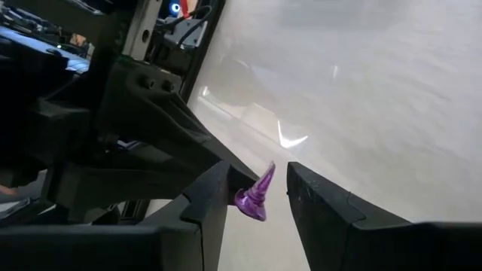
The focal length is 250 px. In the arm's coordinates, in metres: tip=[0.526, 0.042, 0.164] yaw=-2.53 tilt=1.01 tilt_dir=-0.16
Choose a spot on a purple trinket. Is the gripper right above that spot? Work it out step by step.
Purple trinket: pixel (256, 197)
Going straight down, the gripper lands at: (390, 190)
Offset right in the picture ≈ -0.003 m
Offset up in the picture ≈ -0.009 m
Picture right, in the arm's axes = (cos(yaw), sin(yaw)) = (cos(-2.53), sin(-2.53)) = (-0.819, -0.574)
Picture up, in the arm's axes = (-sin(yaw), cos(yaw)) = (0.574, -0.819)
Move = offset right × picture right + offset up × picture up = -0.003 × (-0.819, -0.574) + (-0.009) × (0.574, -0.819) = (-0.003, 0.009) m
Goal = tip + move = (0.526, 0.042) + (-0.003, 0.009) = (0.523, 0.051) m
Distance to move = √((-0.003)² + 0.009²) = 0.009 m
Lined up (within 0.02 m)? 0.009 < 0.02, so yes
